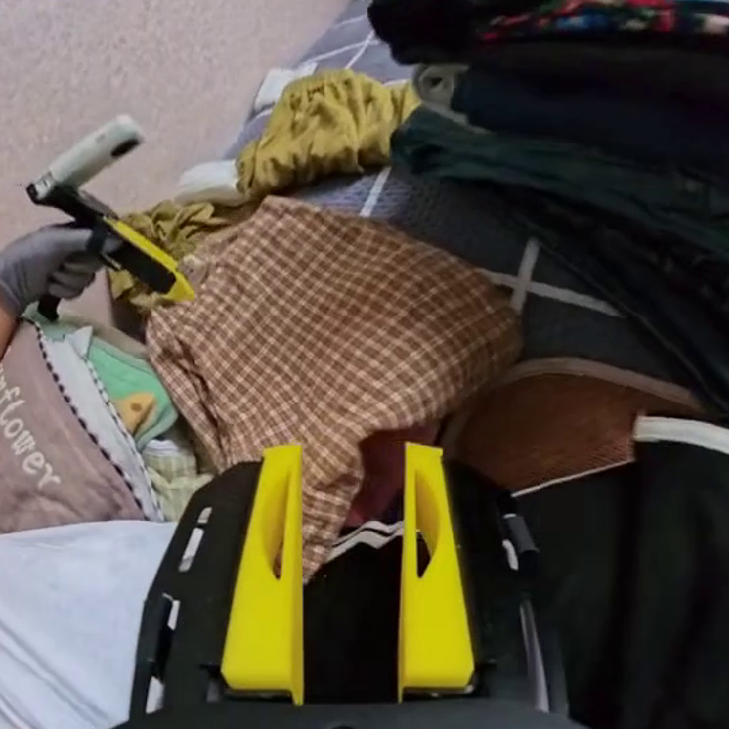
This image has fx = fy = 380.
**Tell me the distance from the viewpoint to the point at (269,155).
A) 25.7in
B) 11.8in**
A)

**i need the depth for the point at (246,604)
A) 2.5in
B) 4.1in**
A)

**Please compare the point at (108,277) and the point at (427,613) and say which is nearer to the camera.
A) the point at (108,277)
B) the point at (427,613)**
B)

